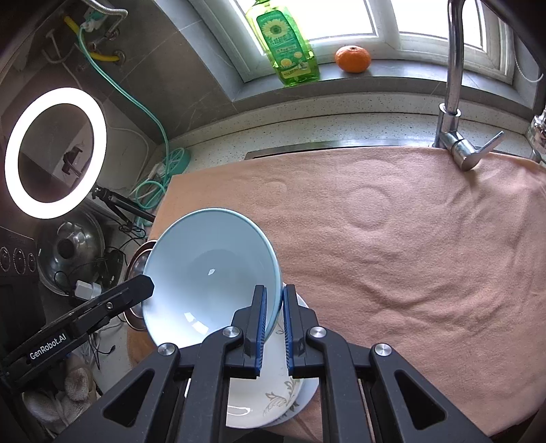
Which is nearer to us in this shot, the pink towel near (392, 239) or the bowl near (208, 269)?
the bowl
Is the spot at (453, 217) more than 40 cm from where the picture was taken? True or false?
false
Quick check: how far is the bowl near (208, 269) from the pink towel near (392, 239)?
about 20.7 cm
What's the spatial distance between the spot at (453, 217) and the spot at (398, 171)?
about 10.6 cm
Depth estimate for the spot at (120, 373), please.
about 34.6 cm
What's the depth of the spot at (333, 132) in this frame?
about 38.2 cm
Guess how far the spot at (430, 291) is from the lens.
about 18.5 cm
